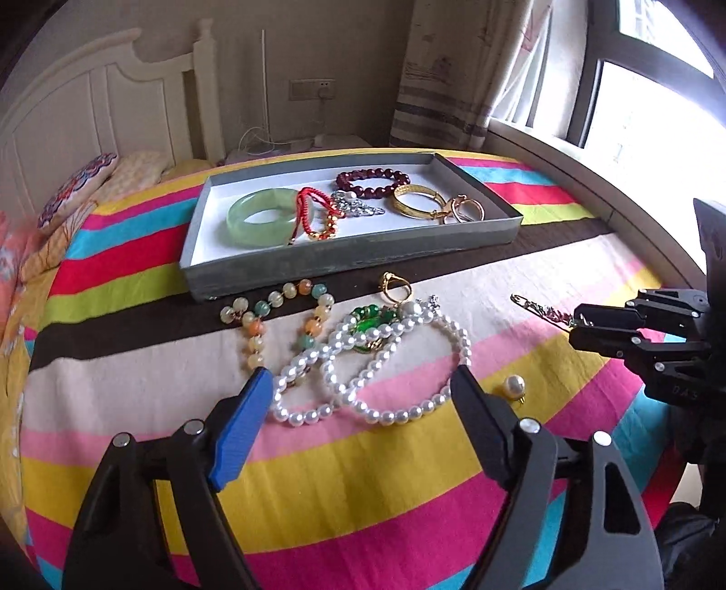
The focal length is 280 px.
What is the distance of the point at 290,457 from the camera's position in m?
0.12

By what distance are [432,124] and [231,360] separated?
856mm

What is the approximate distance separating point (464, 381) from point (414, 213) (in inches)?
7.62

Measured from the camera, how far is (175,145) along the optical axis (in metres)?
0.74

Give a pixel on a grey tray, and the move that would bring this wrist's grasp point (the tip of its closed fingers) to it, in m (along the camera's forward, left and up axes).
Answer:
[354, 257], offset (0.063, 0.005, 0.064)

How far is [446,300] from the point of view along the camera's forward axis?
19.1cm

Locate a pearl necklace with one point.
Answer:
[372,363]

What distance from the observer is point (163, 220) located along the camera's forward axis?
9.98 inches

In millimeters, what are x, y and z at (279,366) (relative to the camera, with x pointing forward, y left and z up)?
(149, 46, -38)

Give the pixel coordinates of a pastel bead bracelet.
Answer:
(272,313)

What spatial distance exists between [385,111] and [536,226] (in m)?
0.96

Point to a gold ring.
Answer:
[395,286]

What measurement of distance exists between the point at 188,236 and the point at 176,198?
0.595 ft

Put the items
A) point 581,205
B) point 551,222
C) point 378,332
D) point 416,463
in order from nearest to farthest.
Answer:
point 416,463 → point 378,332 → point 551,222 → point 581,205

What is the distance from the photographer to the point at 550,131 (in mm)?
639

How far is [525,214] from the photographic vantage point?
0.30 m

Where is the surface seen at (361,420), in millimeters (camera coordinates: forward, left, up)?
(131, 0, -61)

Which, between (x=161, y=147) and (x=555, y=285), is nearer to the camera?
(x=555, y=285)

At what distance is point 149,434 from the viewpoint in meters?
0.11

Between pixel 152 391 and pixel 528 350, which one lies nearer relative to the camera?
pixel 152 391

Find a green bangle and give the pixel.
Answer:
(261, 217)

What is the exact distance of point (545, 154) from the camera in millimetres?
452
